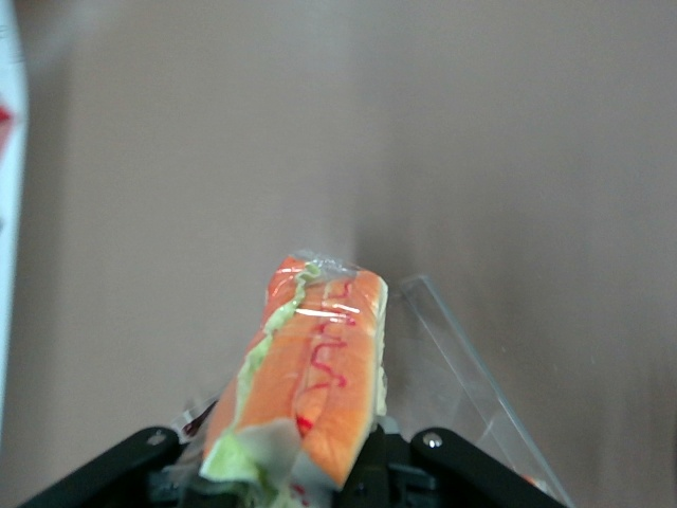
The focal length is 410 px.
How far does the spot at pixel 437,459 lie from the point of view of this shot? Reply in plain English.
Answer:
3.9 in.
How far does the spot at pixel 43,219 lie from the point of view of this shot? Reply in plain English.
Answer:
16.3 in.
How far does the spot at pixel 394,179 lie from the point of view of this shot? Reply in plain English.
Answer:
15.0 in.
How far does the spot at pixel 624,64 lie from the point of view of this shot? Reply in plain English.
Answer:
14.5 in.
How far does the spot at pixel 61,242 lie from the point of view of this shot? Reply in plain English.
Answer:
16.1 in.
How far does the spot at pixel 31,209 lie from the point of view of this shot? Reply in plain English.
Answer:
16.4 in.
